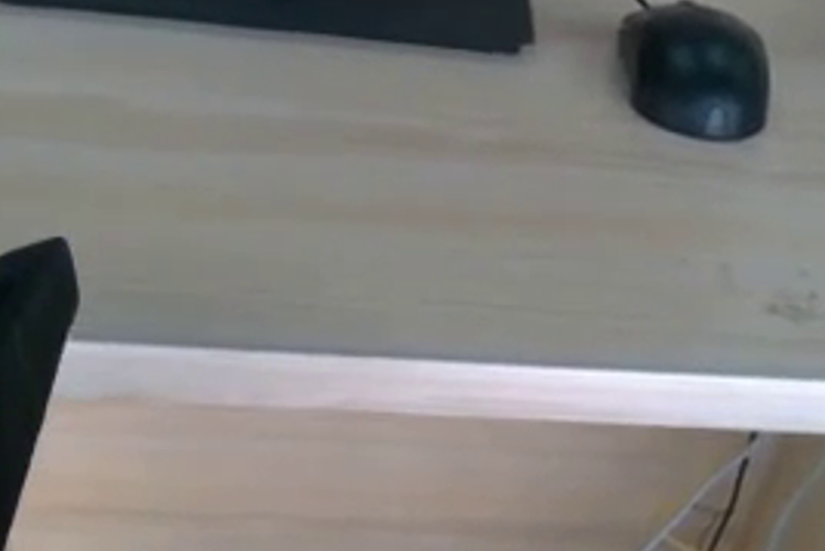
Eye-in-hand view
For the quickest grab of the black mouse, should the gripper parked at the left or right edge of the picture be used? right
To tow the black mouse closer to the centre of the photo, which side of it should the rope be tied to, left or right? left
